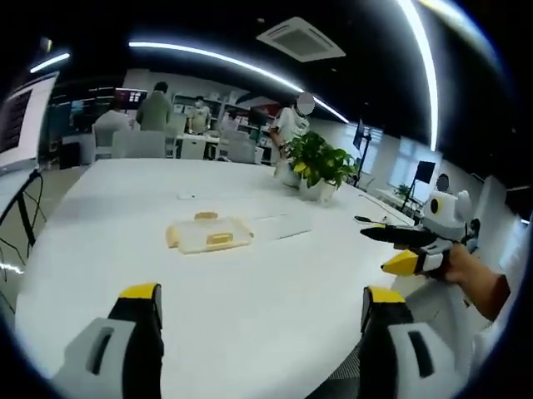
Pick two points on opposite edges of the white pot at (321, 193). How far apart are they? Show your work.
True size: about 18.2 cm
Edge pixels: (299, 186), (333, 194)
Apparent size = sqrt((333 - 299)^2 + (194 - 186)^2) = 35 px
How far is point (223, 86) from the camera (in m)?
5.041
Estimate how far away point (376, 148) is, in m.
4.431
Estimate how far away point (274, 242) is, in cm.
43.9
